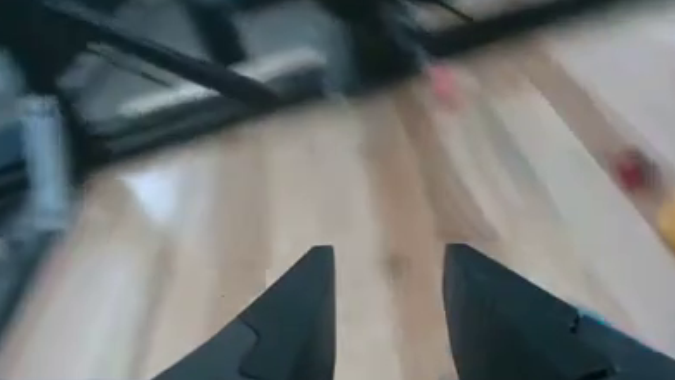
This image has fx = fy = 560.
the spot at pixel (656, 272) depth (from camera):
0.334 m
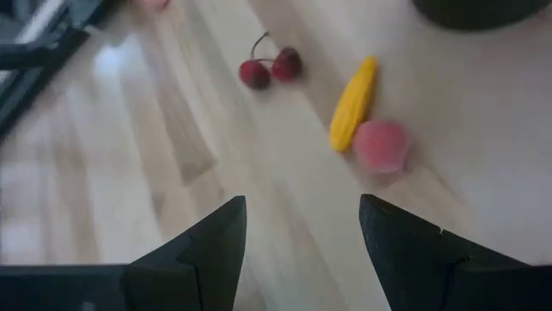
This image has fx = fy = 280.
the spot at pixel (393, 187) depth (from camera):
0.164 m
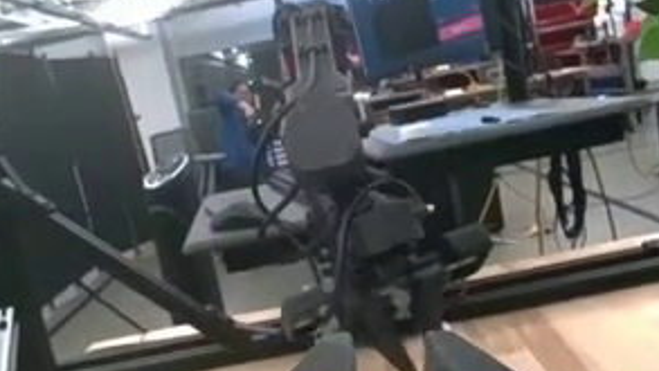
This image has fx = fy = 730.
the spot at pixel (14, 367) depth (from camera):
0.716 m
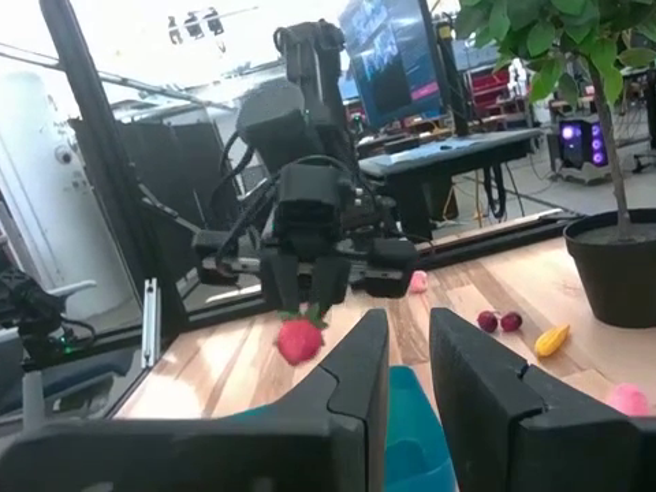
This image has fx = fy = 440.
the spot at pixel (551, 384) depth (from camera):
0.064 m
